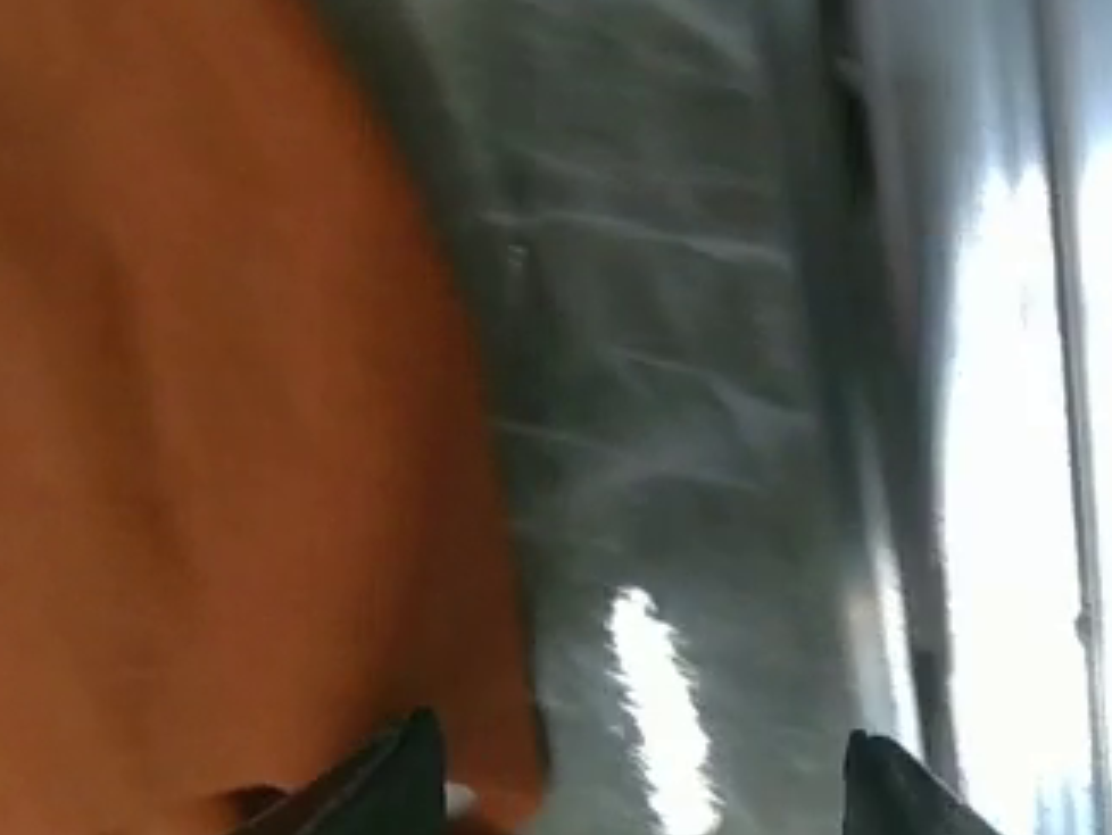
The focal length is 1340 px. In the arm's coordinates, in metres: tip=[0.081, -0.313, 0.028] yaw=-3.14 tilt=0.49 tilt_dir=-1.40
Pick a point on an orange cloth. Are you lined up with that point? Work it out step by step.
Orange cloth: pixel (52, 478)
Where the gripper would land: (661, 683)
Offset right in the image ~ -0.074 m
Offset up in the image ~ 0.024 m
Image right, in the arm's axes = (cos(yaw), sin(yaw)) = (cos(-3.14), sin(-3.14)) = (-1.000, -0.002)
Image up, in the arm's axes = (-sin(yaw), cos(yaw)) = (0.002, -1.000)
Move = offset right * image right + offset up * image up = -0.074 * (-1.000, -0.002) + 0.024 * (0.002, -1.000) = (0.074, -0.024) m
Target = tip + move = (0.081, -0.313) + (0.074, -0.024) = (0.155, -0.337) m
Distance to move = sqrt(0.074**2 + (-0.024)**2) = 0.078 m
Lined up (within 0.02 m)? 0.078 >= 0.02, so no
